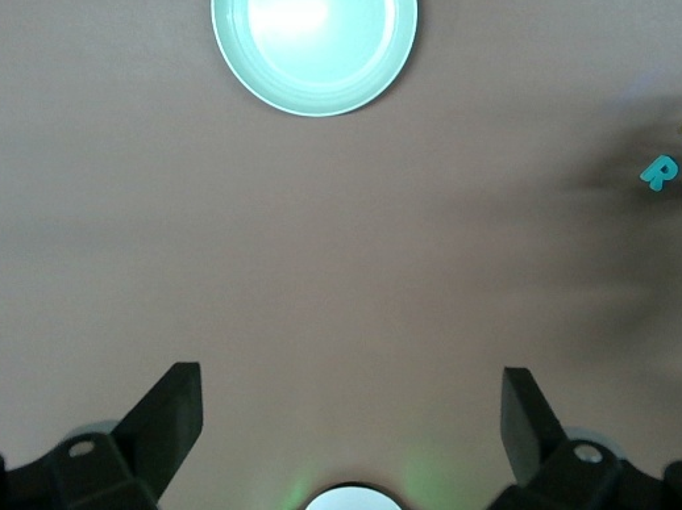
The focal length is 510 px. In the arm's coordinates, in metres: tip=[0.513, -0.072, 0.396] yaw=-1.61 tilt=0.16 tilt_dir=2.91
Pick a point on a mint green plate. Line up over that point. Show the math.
Mint green plate: at (315, 7)
Going straight down, the gripper lands at: (386, 166)
Offset right in the image ≈ -0.068 m
Offset up in the image ≈ 0.163 m
Image right, in the arm's axes = (cos(yaw), sin(yaw)) = (cos(-1.61), sin(-1.61)) = (-0.039, -0.999)
Image up, in the arm's axes = (-sin(yaw), cos(yaw)) = (0.999, -0.039)
Move = offset right × image right + offset up × image up = -0.068 × (-0.039, -0.999) + 0.163 × (0.999, -0.039) = (0.165, 0.062) m
Target = tip + move = (0.513, -0.072) + (0.165, 0.062) = (0.678, -0.010) m
Length of the move = √(0.165² + 0.062²) = 0.176 m
Already lined up (within 0.02 m)? 0.176 ≥ 0.02, so no
